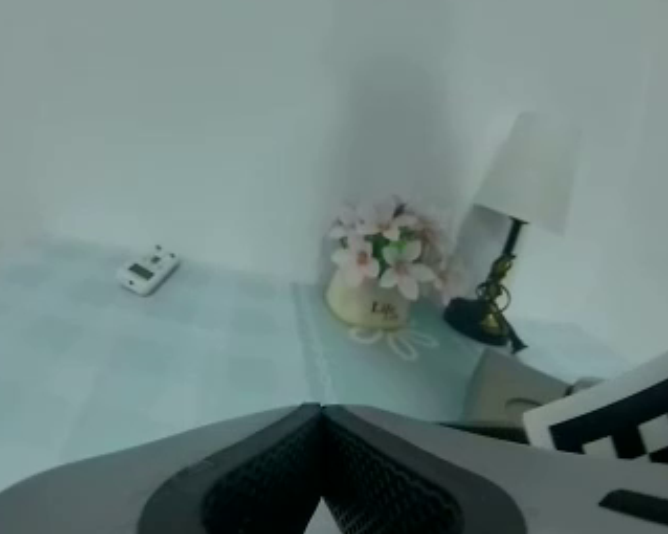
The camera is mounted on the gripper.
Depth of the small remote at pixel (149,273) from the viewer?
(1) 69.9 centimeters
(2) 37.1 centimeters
2
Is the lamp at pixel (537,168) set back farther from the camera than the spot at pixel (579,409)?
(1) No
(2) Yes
2
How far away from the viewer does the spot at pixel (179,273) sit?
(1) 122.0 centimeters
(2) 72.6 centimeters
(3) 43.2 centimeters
3
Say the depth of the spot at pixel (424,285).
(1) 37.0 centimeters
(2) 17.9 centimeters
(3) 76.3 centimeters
1
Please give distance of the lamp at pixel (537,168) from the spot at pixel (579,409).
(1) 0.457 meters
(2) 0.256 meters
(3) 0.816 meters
1
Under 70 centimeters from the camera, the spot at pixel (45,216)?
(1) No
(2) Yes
2
